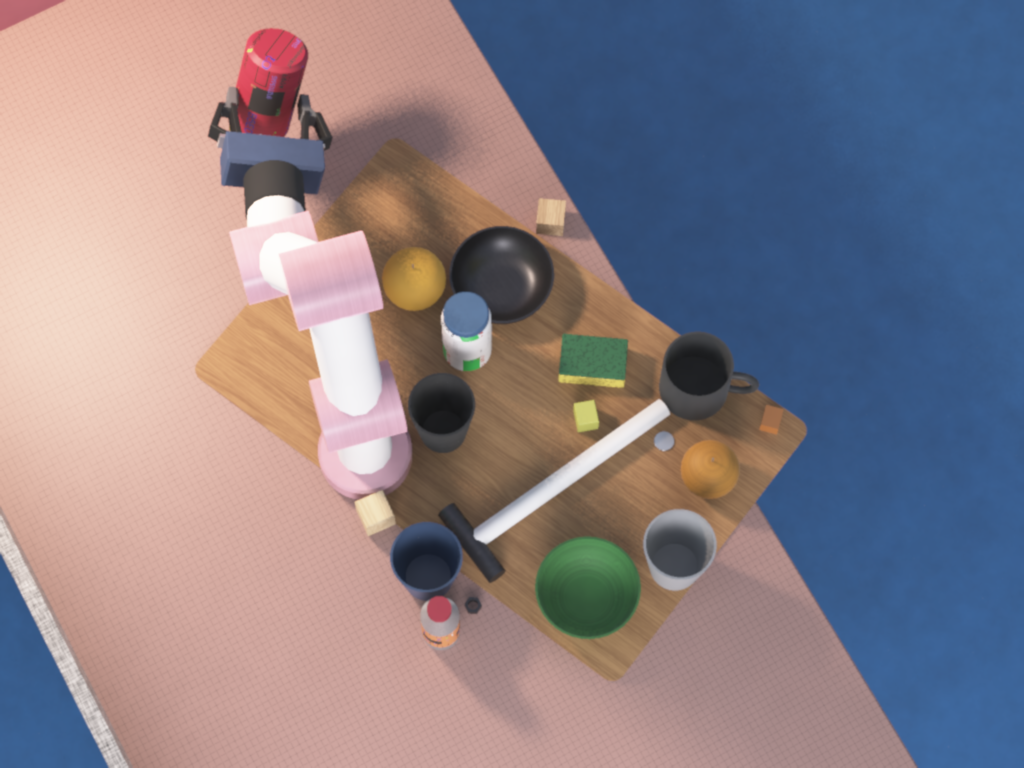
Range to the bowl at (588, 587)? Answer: ~3.22 metres.
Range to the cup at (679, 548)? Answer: ~3.23 metres.
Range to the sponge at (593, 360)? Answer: ~3.29 metres.
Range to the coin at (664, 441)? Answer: ~3.29 metres.
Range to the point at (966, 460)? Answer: ~4.12 metres.
